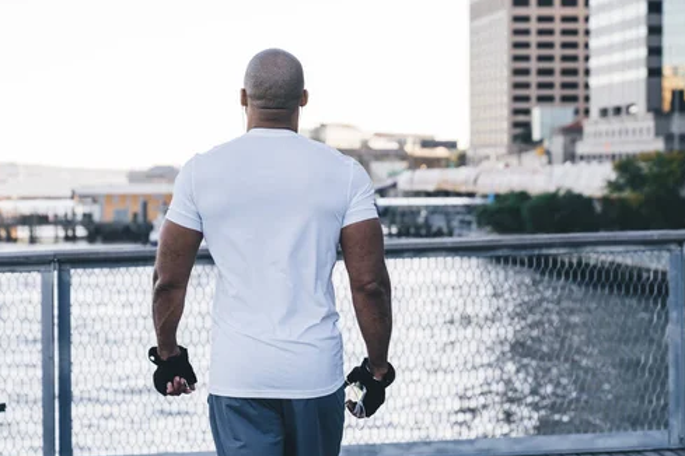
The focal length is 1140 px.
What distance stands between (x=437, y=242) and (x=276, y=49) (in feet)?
9.77

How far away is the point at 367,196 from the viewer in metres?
3.07

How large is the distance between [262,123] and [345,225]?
357 millimetres

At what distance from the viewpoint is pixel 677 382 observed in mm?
6361

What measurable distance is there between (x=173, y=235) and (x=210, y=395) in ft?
1.45

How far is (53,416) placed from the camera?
18.6 feet

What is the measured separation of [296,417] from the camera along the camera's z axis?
3014 mm

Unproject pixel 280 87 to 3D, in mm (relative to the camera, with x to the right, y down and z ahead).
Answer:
(-166, -380, 3077)

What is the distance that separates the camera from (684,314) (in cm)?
629

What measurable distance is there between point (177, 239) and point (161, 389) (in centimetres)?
43

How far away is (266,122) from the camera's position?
10.1 ft

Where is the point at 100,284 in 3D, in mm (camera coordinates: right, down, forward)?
(-1267, 297, 5939)

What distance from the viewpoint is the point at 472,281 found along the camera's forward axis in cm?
609

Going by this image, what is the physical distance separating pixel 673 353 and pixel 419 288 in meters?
1.52

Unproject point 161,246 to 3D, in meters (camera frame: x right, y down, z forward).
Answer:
(-0.50, 0.05, 3.13)

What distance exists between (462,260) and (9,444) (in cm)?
1584

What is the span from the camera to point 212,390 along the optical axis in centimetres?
303

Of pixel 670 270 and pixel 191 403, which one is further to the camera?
pixel 191 403

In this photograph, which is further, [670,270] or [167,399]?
[167,399]

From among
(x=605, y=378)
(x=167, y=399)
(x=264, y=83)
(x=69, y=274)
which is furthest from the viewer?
(x=605, y=378)

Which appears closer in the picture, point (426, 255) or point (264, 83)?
point (264, 83)

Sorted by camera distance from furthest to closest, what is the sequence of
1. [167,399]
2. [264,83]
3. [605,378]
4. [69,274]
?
[605,378] → [167,399] → [69,274] → [264,83]

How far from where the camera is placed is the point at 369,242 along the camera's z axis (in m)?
3.08
